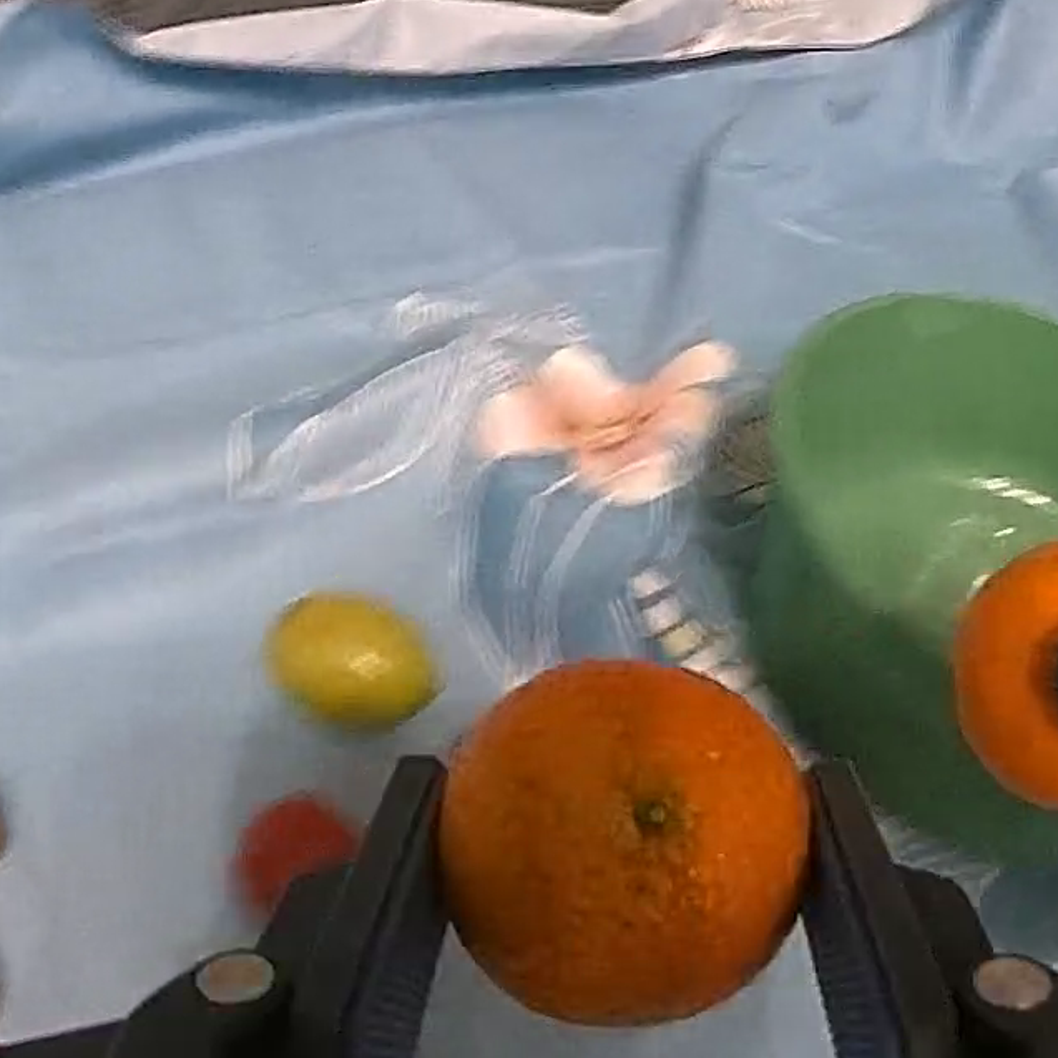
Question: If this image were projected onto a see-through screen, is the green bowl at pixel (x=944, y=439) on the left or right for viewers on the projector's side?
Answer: right

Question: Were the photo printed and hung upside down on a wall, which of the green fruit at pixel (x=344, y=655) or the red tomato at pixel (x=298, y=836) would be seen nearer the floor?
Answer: the green fruit

